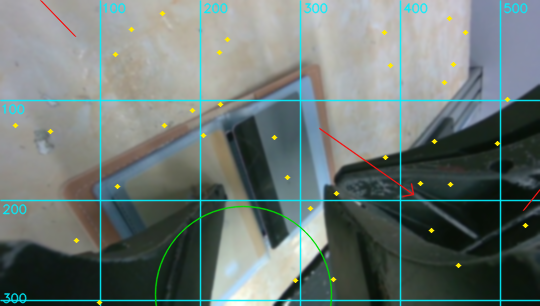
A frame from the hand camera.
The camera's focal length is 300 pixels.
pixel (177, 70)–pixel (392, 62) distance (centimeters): 24
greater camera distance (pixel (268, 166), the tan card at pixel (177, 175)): pixel (268, 166)
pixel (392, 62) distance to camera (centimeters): 30
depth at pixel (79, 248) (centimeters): 12
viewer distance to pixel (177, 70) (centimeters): 14
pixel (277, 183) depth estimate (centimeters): 18
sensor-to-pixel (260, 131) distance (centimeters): 17
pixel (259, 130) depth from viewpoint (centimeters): 17
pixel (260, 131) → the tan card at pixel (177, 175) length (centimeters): 5
